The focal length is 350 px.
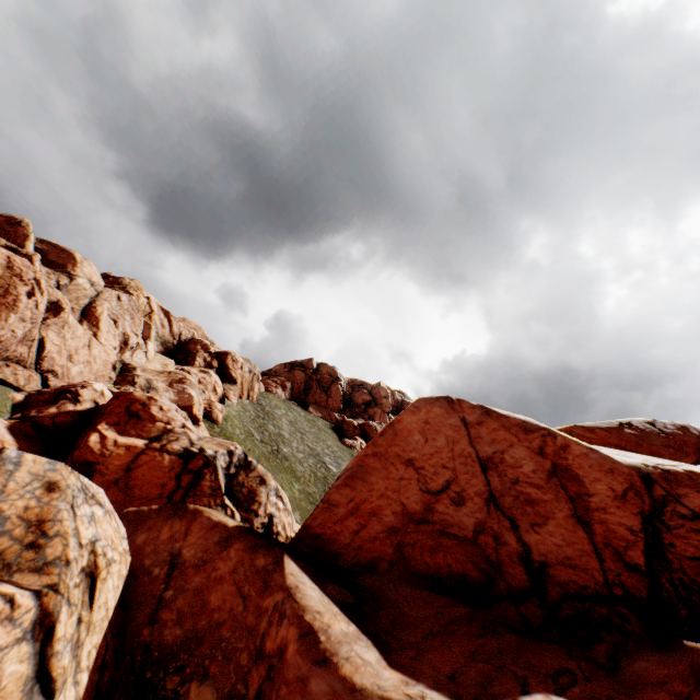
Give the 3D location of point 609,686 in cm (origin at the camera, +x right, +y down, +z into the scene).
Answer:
(685, 887, 923)

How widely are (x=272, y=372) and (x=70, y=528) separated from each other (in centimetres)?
6293

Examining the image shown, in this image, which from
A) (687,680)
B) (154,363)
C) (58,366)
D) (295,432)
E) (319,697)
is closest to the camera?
(319,697)

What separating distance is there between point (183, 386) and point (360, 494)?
21.8 meters

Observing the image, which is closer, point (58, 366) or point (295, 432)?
point (58, 366)

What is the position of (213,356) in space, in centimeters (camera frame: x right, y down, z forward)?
(-1798, 79, 4622)

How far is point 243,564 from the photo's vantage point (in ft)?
37.1

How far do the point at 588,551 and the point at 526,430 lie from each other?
6.31m

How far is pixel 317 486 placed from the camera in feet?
130

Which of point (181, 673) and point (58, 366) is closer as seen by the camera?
point (181, 673)

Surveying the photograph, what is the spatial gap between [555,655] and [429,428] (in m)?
11.1

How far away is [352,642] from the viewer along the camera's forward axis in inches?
348

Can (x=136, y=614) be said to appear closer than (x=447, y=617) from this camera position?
Yes

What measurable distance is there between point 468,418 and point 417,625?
40.1ft

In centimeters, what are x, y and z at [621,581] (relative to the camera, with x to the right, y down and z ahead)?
(1110, 944, 1429)

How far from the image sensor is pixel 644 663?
32.1ft

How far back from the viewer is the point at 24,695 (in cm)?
629

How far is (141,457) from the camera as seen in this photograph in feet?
50.0

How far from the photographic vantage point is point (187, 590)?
1087 cm

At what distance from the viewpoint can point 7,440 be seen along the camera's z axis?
45.3ft

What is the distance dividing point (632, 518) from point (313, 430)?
46.1m

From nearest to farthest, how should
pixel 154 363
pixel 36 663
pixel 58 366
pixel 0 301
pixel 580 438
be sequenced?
pixel 36 663 → pixel 0 301 → pixel 58 366 → pixel 580 438 → pixel 154 363

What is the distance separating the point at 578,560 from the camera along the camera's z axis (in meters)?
15.2
